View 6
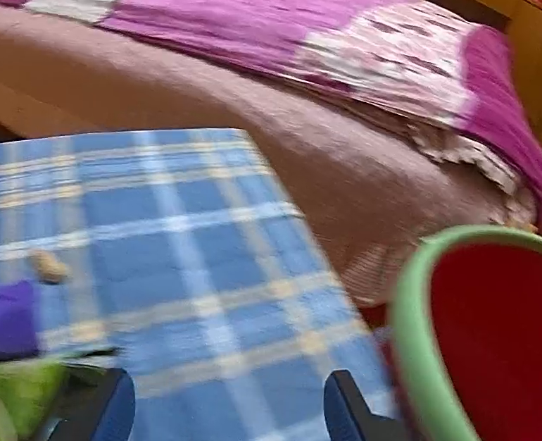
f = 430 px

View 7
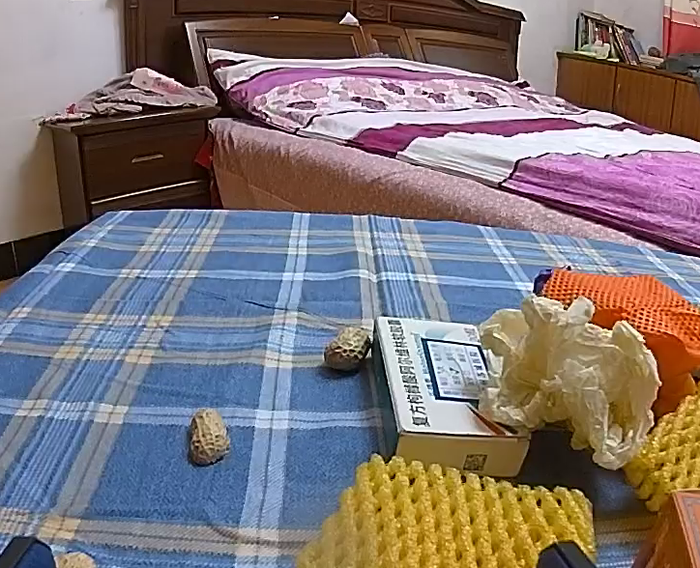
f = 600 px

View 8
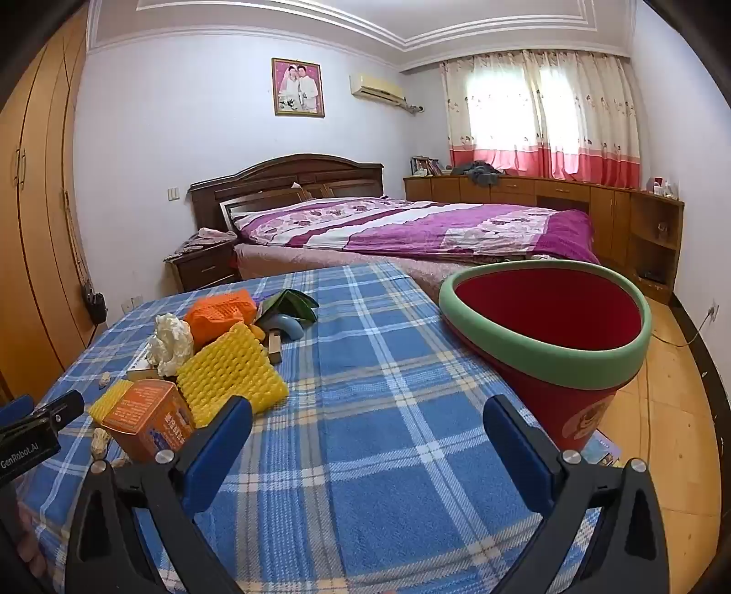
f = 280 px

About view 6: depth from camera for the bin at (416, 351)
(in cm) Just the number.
20.5
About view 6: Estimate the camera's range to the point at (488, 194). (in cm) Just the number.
59.5
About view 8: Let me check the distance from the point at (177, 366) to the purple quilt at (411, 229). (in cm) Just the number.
91.2
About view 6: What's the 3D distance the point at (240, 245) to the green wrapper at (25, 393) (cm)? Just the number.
16.4
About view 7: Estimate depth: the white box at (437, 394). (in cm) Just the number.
22.1
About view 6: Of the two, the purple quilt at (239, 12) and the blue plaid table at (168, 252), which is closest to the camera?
blue plaid table
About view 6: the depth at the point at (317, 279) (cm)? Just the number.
26.6
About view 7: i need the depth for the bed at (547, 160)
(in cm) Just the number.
110.1
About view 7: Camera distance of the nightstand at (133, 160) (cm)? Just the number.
161.8
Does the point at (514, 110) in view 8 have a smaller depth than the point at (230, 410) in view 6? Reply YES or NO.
NO.
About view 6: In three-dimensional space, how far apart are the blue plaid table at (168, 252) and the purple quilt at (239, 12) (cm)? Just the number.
67.3
